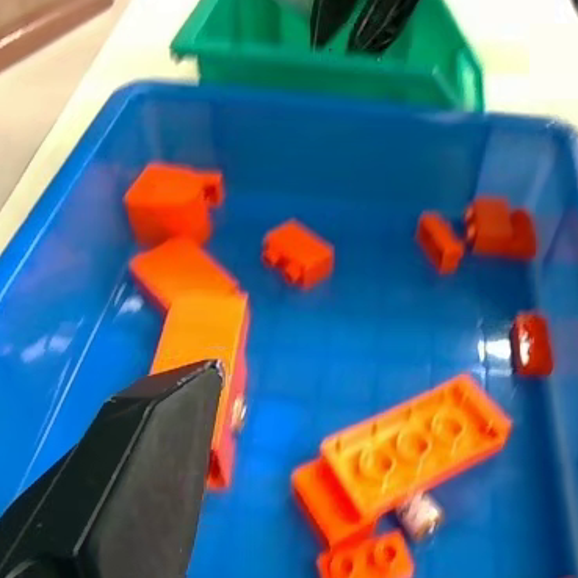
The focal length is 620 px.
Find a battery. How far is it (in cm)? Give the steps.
Pixel: (419, 514)
Edge pixels: (403, 529), (438, 505)
Span in pixels = sqrt((438 - 403)**2 + (529 - 505)**2) = 42 px
True span ~ 1.4 cm
Distance from the camera = focal length * true span / span in pixels = 620 * 1.4 / 42 = 20.7 cm
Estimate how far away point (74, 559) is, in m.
0.058
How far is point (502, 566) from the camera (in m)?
0.209
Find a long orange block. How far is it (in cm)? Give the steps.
Pixel: (390, 458)
Edge pixels: (399, 406), (439, 481)
Span in pixels = sqrt((439 - 399)**2 + (481 - 406)**2) = 85 px
True span ~ 3.1 cm
Distance from the camera = focal length * true span / span in pixels = 620 * 3.1 / 85 = 22.6 cm
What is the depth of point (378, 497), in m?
0.202
